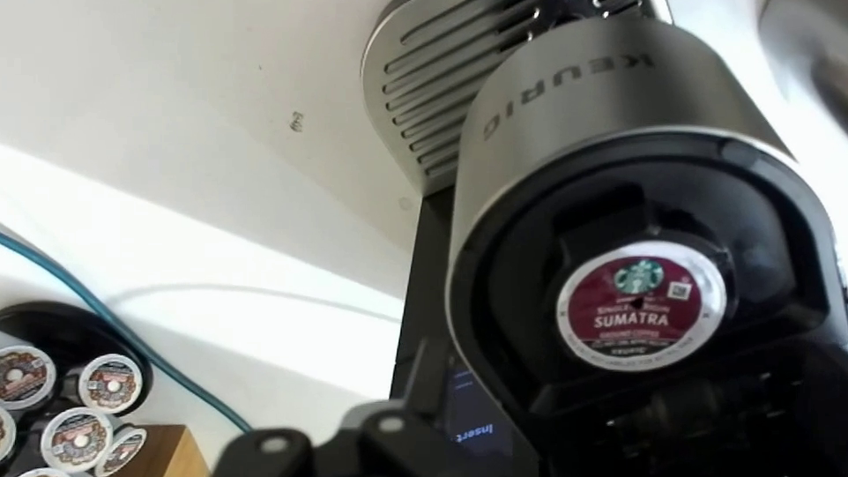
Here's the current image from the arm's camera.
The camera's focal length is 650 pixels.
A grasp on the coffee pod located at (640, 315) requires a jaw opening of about 5 cm.
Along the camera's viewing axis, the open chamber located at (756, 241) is 19 cm out.
